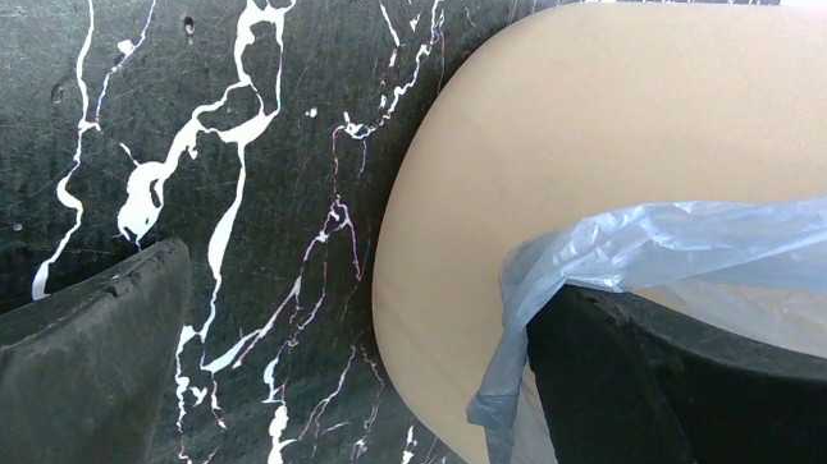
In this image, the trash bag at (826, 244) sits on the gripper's right.
